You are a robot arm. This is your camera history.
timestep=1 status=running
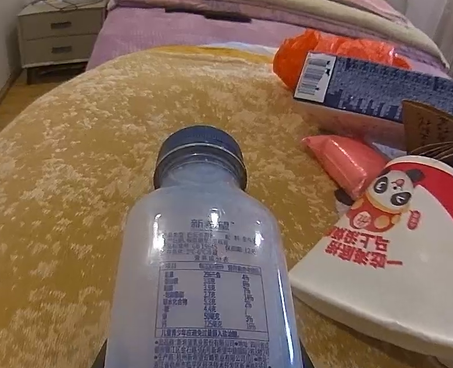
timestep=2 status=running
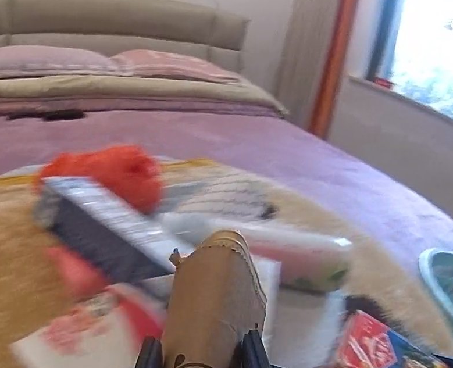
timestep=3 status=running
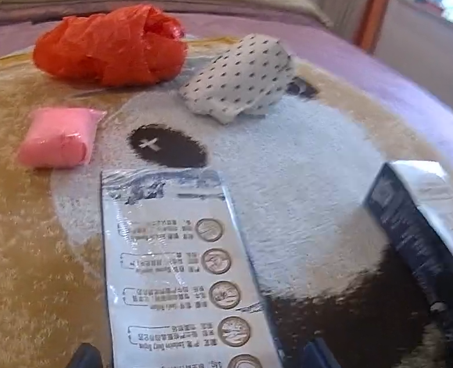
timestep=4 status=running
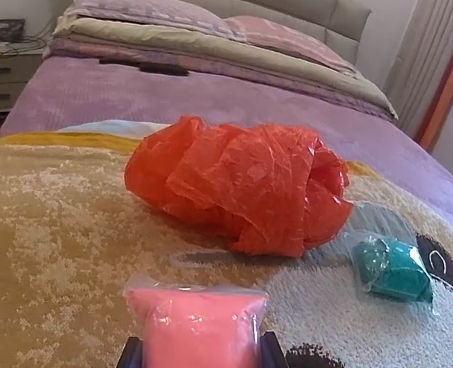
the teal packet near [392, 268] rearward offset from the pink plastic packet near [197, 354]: 9.5 centimetres
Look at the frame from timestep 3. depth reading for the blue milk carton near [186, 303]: 11.3 centimetres
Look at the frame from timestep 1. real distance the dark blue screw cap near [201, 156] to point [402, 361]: 13.0 centimetres
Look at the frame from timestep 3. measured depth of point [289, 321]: 15.1 centimetres
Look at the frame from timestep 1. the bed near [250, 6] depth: 137.1 centimetres
